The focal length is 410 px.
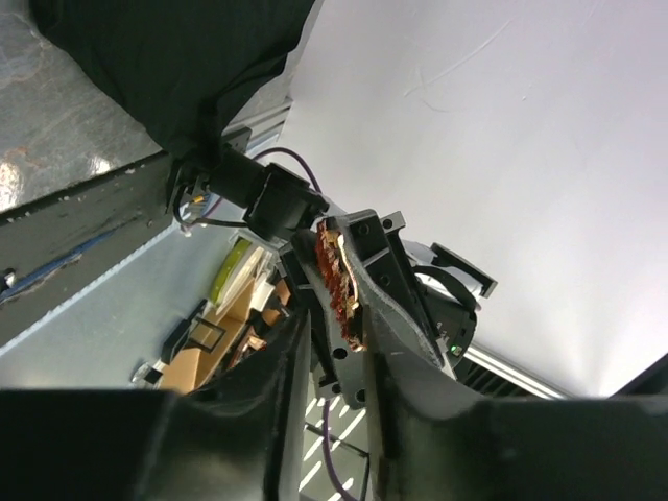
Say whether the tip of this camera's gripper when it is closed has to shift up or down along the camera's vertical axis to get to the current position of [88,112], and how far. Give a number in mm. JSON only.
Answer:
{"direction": "up", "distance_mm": 112}

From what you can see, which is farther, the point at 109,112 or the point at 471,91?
the point at 471,91

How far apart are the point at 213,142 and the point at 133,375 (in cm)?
45.8

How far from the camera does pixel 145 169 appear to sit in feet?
1.243

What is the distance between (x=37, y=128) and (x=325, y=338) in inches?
8.19

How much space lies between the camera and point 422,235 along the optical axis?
2.762 ft

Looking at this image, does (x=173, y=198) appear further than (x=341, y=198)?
No

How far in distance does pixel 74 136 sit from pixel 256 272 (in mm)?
1080

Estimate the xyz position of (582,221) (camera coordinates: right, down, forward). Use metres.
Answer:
(0.457, -0.057, 0.761)

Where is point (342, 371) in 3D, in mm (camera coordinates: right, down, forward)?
(2, 63, 218)

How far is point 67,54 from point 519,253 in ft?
2.590

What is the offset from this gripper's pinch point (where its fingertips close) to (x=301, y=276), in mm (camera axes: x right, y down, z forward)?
(-20, -5, 84)

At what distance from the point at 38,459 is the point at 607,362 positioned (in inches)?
42.80

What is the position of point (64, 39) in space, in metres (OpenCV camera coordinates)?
(-0.147, -0.114, 0.216)

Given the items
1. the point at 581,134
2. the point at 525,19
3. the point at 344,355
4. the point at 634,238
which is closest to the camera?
the point at 344,355

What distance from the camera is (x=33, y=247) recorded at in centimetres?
28.6

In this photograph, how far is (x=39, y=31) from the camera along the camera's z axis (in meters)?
0.205

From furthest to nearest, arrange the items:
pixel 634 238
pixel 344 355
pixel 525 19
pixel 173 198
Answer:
pixel 634 238
pixel 525 19
pixel 173 198
pixel 344 355

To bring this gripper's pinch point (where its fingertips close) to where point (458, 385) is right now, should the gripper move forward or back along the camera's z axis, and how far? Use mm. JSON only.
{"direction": "back", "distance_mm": 77}

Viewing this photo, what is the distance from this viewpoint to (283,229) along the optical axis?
49.2cm

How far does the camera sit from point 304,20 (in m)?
0.566

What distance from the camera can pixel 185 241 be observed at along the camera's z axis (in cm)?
59.7

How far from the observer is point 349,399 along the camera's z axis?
0.228 metres

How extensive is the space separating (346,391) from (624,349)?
0.898m

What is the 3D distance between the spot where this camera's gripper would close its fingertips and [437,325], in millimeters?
182

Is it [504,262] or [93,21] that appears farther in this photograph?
[504,262]

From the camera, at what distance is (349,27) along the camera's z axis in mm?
684
